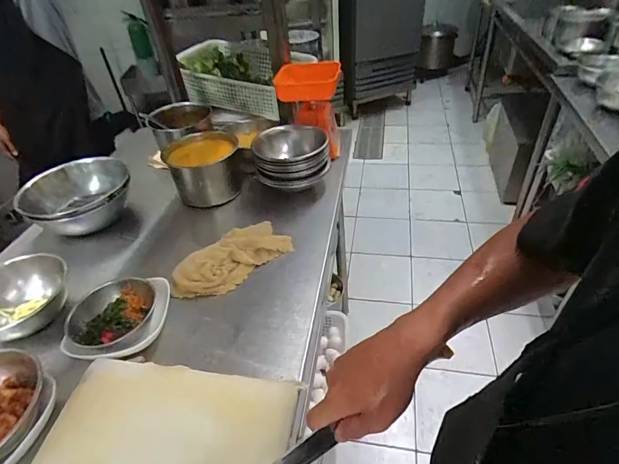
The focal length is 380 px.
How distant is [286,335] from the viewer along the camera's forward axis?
1.973 ft

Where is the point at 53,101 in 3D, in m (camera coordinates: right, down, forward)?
(-0.897, -0.457, 1.318)

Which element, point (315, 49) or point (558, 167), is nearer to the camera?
point (558, 167)

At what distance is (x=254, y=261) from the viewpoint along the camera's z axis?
0.72 metres

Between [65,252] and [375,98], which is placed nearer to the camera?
[65,252]

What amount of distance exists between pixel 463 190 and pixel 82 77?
1963 millimetres

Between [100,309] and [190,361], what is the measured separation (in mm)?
193

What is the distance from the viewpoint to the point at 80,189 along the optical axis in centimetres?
88.0

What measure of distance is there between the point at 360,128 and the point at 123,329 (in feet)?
8.28

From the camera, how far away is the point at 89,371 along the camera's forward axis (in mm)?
525

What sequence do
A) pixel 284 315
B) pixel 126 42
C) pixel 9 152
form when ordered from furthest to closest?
pixel 126 42, pixel 9 152, pixel 284 315

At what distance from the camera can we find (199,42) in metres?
1.20

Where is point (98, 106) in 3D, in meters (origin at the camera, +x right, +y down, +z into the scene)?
(-0.755, -0.448, 1.345)

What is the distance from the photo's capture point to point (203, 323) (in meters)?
0.62

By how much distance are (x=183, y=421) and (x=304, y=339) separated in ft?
0.66

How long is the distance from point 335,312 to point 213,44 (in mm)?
990

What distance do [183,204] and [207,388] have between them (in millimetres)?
487

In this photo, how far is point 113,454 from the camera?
450 millimetres

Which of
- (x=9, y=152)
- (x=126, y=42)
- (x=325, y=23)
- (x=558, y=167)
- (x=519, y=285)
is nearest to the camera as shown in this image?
(x=519, y=285)

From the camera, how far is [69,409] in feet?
1.58

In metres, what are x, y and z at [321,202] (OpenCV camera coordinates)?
(0.028, -0.070, 0.881)

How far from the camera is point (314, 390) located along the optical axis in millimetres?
1164

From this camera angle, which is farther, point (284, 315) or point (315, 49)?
point (315, 49)
